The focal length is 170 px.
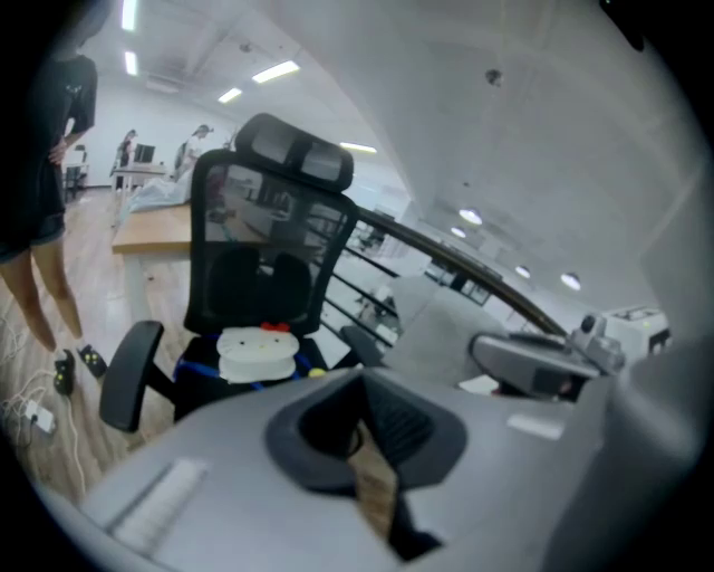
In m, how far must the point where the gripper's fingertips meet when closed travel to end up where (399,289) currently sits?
0.084

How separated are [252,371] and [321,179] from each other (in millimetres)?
606

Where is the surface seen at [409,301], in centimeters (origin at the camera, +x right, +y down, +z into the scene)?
(5.1, 1.4, 15.9)

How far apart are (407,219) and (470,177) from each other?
2290 millimetres

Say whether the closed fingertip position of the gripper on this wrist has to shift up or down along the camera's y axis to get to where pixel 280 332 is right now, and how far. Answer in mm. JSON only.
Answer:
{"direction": "down", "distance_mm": 102}

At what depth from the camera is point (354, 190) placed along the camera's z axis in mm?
5173

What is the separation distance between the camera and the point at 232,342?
1.282 feet

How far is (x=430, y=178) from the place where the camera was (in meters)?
3.538

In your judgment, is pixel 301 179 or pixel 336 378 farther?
pixel 301 179

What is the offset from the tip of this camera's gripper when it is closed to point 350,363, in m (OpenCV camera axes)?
(-0.032, 0.205, 0.422)

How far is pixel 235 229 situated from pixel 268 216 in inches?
3.88

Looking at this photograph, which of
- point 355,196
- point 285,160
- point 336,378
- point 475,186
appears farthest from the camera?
point 355,196

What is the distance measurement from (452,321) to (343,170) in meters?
0.537

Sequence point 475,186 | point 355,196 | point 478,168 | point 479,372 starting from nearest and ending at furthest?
1. point 479,372
2. point 478,168
3. point 475,186
4. point 355,196

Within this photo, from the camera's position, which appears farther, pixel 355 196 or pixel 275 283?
pixel 355 196

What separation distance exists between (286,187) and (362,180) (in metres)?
5.790

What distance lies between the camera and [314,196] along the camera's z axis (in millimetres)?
481

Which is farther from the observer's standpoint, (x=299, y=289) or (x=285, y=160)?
(x=299, y=289)

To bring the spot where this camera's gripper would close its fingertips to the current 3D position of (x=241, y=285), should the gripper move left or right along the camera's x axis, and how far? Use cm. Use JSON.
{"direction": "left", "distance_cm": 35.3}

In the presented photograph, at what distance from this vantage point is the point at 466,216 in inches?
138.10

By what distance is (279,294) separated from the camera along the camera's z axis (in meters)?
0.517

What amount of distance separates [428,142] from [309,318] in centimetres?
347.5

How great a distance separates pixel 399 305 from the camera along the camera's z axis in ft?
0.539

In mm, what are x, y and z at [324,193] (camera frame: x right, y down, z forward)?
(-109, -298, 495)

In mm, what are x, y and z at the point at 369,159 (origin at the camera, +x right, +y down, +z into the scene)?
(370, -3979, 4511)

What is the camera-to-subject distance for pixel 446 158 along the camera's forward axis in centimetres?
284.6

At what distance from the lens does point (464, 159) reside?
2.632 metres
